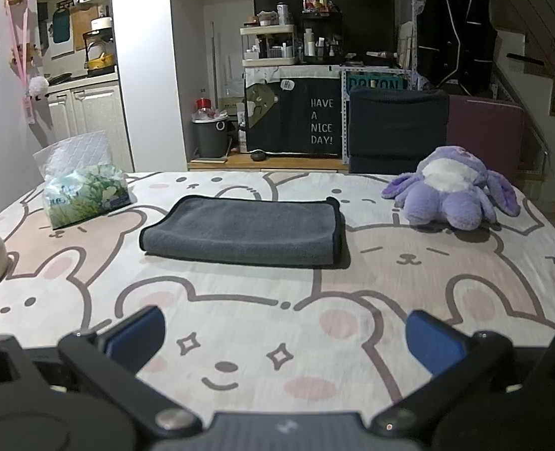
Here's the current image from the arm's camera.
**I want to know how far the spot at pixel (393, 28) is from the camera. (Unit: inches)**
Somewhere near 83.3in.

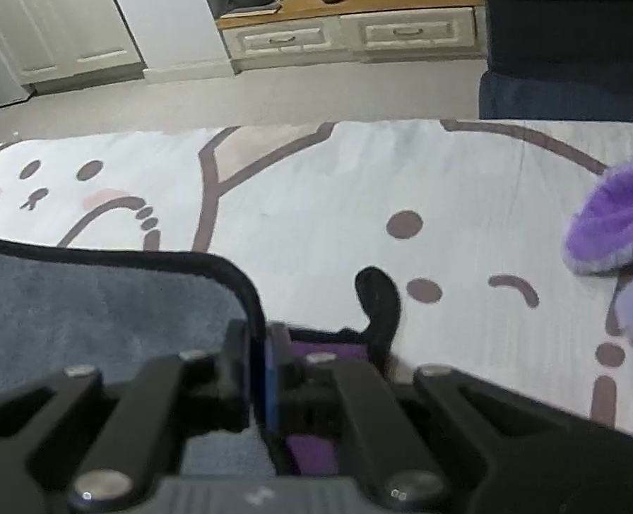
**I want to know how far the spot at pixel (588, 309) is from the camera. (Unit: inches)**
Somewhere near 8.4in.

